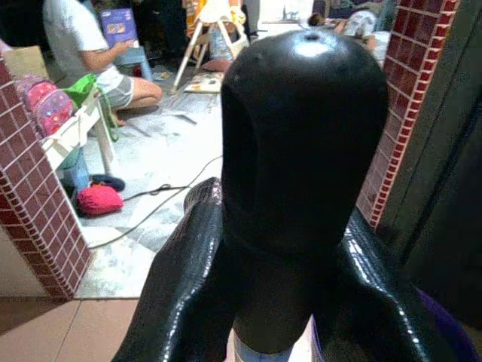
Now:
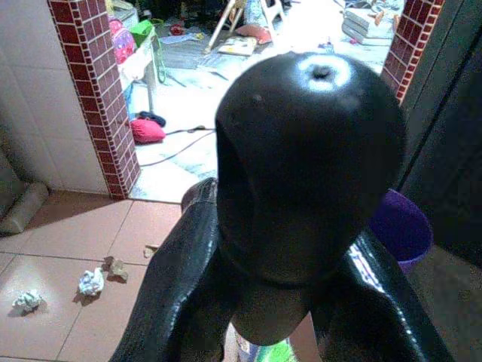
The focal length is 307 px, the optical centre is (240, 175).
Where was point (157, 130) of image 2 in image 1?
[113, 198]
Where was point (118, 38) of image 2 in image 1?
[45, 105]
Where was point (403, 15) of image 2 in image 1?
[387, 57]
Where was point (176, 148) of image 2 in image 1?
[137, 217]
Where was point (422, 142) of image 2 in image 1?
[430, 206]
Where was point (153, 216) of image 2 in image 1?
[105, 323]
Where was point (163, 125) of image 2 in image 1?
[121, 189]
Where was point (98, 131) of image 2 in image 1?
[18, 230]
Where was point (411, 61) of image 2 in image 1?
[407, 115]
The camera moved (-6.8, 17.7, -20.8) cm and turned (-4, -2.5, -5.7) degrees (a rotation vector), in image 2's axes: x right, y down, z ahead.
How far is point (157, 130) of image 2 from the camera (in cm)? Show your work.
Match in image 1: (113, 198)
Lens distortion: small
Corrected for the turn = (113, 198) rotated by (4, 2.5, 5.7) degrees = (128, 165)
Disparity in y = 165 - 130 = 35 px
Pixels from centre = 165 - 175 = -10 px
Depth = (focal length * move down - pixels from centre * move ahead) / disparity = (307 * 17.7 - (-10) * (-20.8)) / 35 = (5433.9 - 208) / 35 = 5225.9 / 35 = 149.3 cm
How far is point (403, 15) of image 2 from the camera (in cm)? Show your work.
Match in image 1: (387, 57)
Lens distortion: small
Corrected for the turn = (387, 57) rotated by (4, 2.5, 5.7) degrees = (421, 45)
Disparity in y = 45 - 15 = 30 px
Pixels from centre = 45 - 175 = -130 px
Depth = (focal length * move down - pixels from centre * move ahead) / disparity = (307 * 17.7 - (-130) * (-20.8)) / 30 = (5433.9 - 2704) / 30 = 2729.9 / 30 = 91.0 cm
